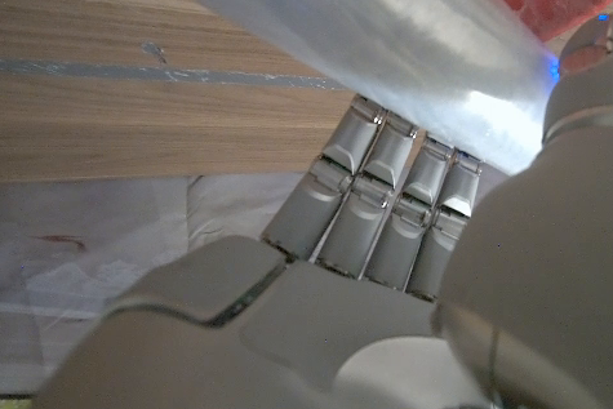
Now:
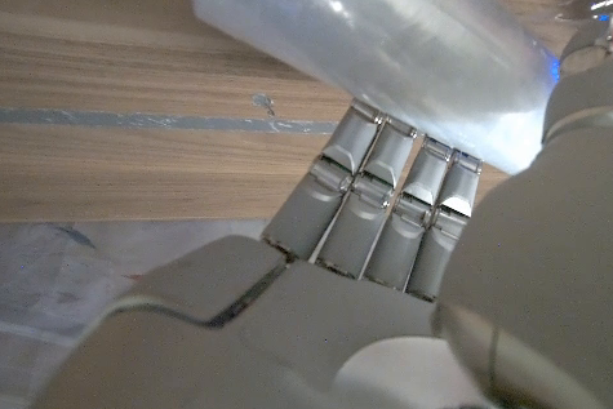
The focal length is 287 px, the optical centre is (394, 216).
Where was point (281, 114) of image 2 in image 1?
[175, 62]
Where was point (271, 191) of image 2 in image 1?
[186, 144]
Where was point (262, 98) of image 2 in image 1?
[151, 47]
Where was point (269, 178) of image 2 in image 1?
[179, 130]
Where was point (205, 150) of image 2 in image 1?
[104, 99]
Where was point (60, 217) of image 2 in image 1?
out of view
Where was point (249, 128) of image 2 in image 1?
[146, 76]
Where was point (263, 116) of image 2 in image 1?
[157, 65]
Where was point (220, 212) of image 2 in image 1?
[135, 169]
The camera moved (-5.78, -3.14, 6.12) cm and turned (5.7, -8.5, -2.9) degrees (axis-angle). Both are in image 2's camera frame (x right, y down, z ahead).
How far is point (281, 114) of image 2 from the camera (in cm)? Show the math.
Same point in image 1: (175, 62)
Lens distortion: small, but non-square pixels can throw off triangulation
Estimated depth ≈ 23.4 cm
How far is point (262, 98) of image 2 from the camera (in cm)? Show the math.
Same point in image 1: (151, 47)
Lens distortion: small, but non-square pixels can throw off triangulation
Estimated depth ≈ 21.5 cm
